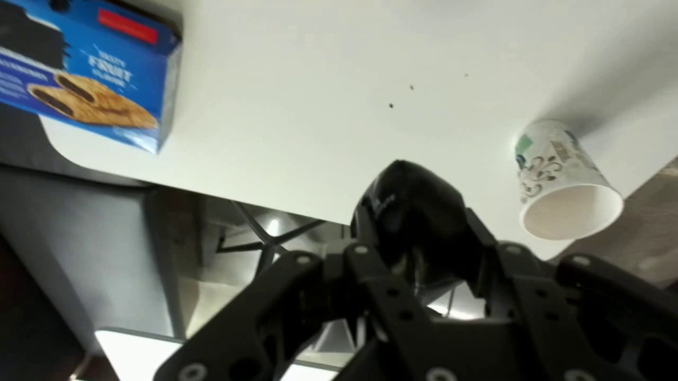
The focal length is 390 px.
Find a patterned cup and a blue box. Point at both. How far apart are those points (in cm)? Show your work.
Patterned cup: pixel (554, 167), depth ≈ 37.7 cm
Blue box: pixel (104, 76), depth ≈ 37.4 cm
Gap across the image ≈ 44.3 cm
Depth gap = 37.7 - 37.4 = 0.3 cm
Straight-line distance = √(gap across the image² + depth gap²) = √(44.3² + 0.3²) = 44.3 cm
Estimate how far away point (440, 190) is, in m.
0.15
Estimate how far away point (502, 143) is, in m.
0.46
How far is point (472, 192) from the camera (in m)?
0.53
